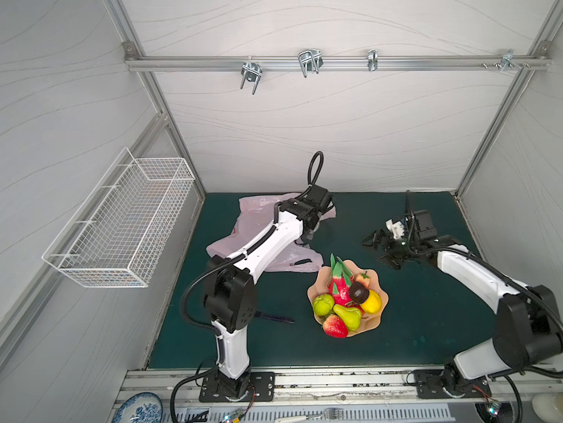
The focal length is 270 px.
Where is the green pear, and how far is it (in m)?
(351, 317), 0.804 m
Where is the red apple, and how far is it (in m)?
(332, 324), 0.770 m
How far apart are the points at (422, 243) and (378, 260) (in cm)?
22.0
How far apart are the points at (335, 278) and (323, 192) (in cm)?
30.9
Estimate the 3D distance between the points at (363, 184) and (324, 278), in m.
0.514
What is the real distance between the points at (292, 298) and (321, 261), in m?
0.155
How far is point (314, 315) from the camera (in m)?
0.822
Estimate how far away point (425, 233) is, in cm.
70.4
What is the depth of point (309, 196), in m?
0.711
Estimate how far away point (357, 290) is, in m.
0.798
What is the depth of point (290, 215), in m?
0.610
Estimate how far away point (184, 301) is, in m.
0.454
